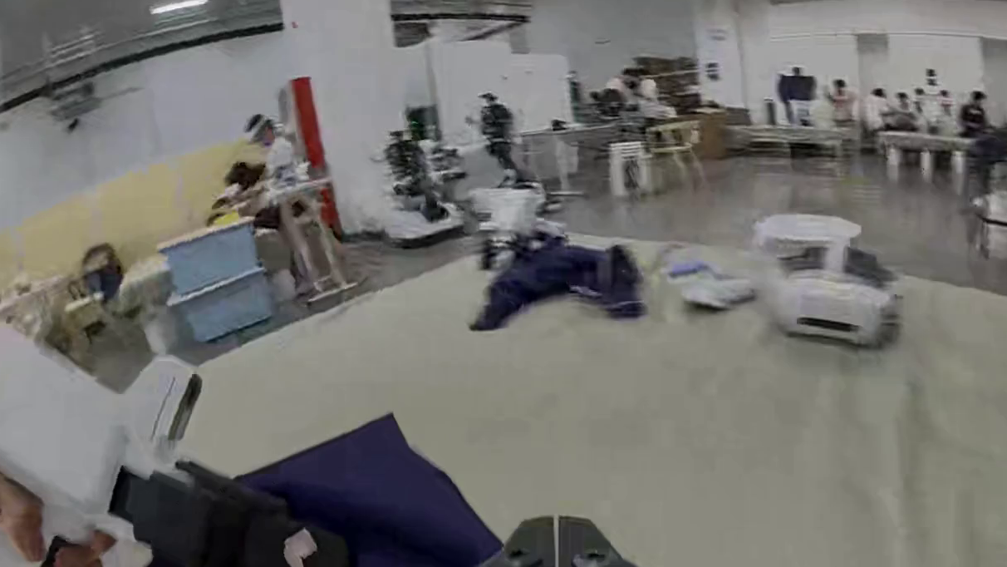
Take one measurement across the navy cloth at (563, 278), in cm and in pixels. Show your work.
Physical size ≈ 27.2 cm
Edges: (489, 285), (639, 272)
Size in pixels = √((639 - 489)² + (285 - 272)²) = 151 px
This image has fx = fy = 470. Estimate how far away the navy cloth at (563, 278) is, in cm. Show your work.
Depth = focal length × physical size / size in pixels = 470 × 27.2 / 151 = 84.7 cm
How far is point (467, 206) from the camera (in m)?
4.01
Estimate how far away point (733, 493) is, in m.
0.38
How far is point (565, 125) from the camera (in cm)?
496.1
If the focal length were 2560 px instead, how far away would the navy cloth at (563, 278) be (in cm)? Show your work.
Depth = focal length × physical size / size in pixels = 2560 × 27.2 / 151 = 461.1 cm
